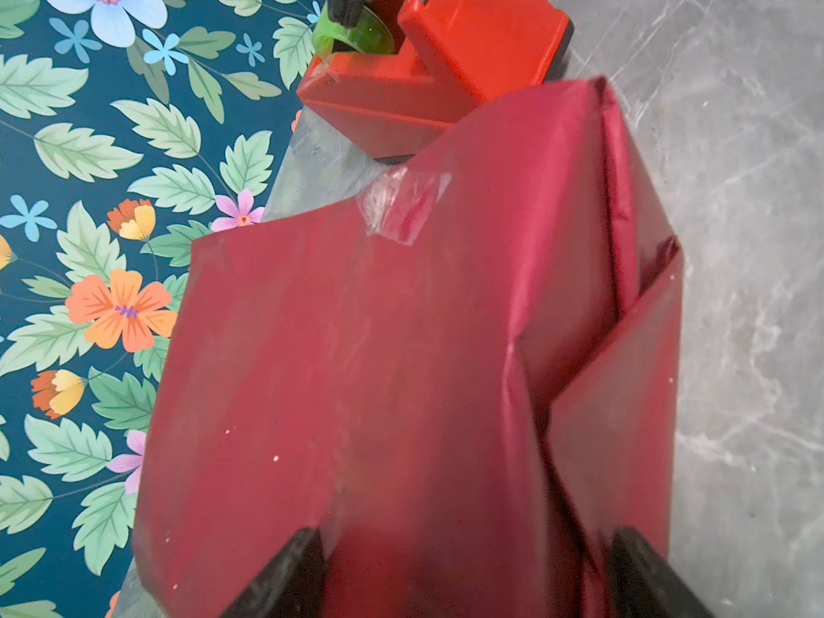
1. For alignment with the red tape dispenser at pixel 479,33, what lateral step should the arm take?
Right by 0.6 cm
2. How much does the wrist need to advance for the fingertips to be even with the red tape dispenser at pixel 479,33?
Approx. 14.2 cm
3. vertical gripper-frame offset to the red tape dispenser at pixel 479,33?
Up by 10.7 cm
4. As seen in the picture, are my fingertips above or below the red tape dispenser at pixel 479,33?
Below
